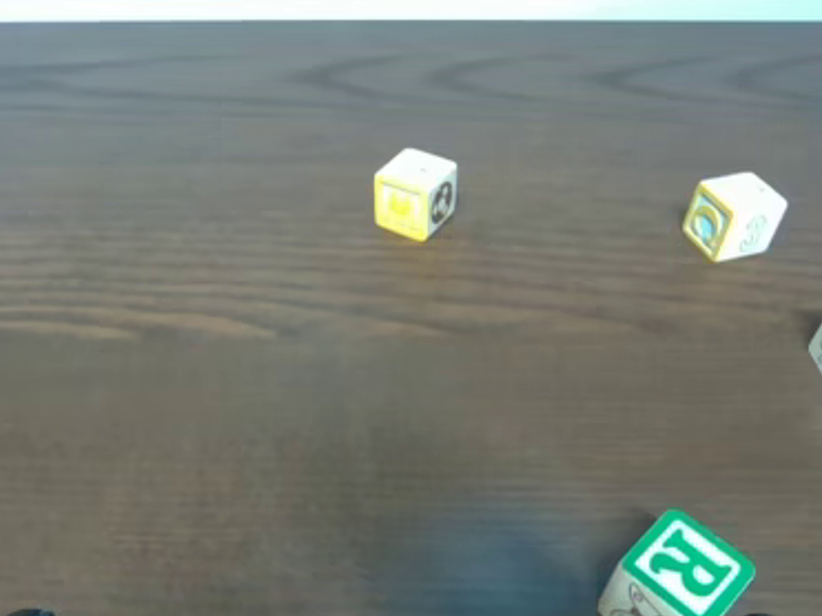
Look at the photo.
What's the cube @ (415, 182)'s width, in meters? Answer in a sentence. The span of the cube @ (415, 182) from edge to edge is 0.04 meters.
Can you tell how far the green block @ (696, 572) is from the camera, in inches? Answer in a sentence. The camera sees the green block @ (696, 572) at a depth of 8 inches.
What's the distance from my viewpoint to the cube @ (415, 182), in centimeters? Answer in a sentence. Measured from the camera, the cube @ (415, 182) is 34 centimeters away.
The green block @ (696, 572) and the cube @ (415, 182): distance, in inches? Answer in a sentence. The vector from the green block @ (696, 572) to the cube @ (415, 182) has a length of 9 inches.
